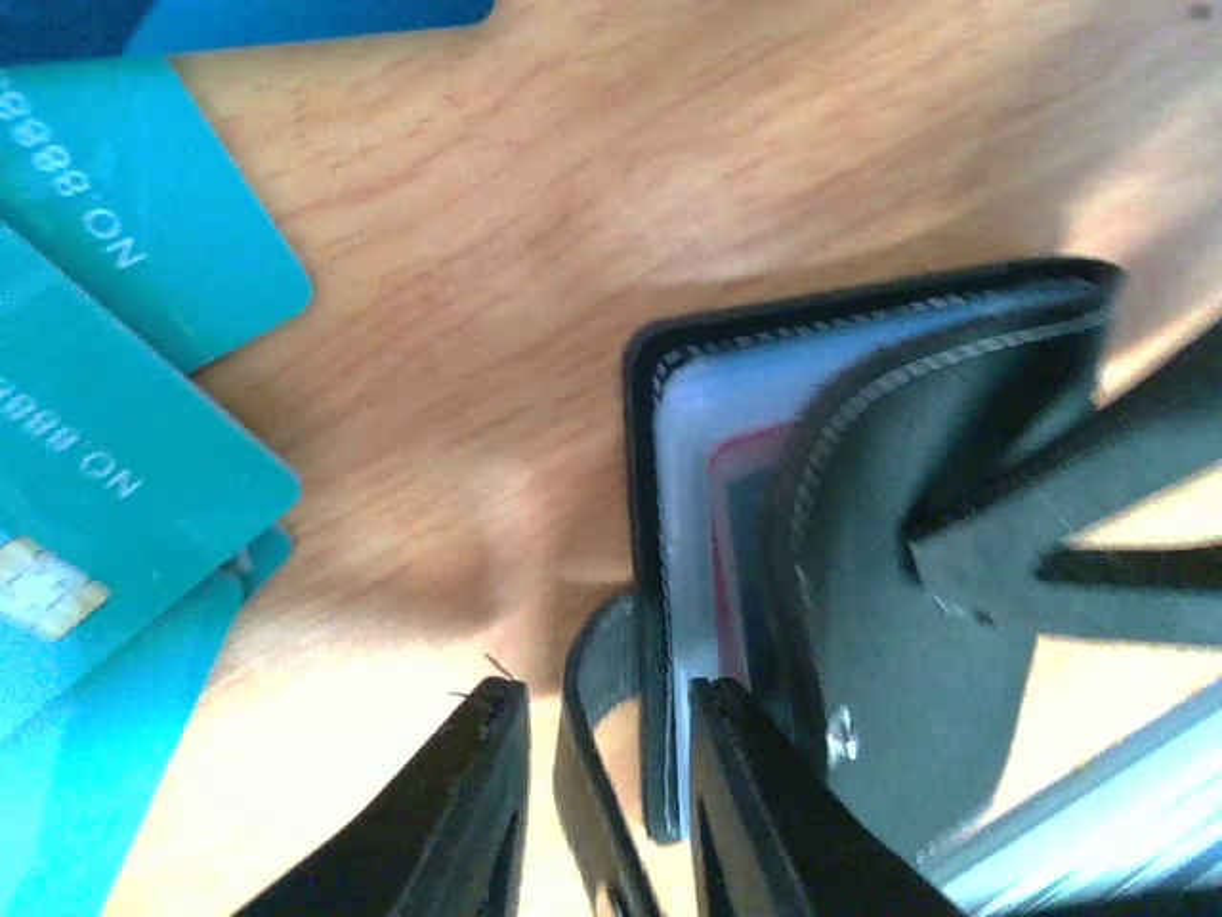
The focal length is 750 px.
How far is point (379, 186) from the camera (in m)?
0.076
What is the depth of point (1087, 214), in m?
0.109
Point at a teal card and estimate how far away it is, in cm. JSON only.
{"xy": [121, 182], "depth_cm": 6.7}
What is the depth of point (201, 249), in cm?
7.2
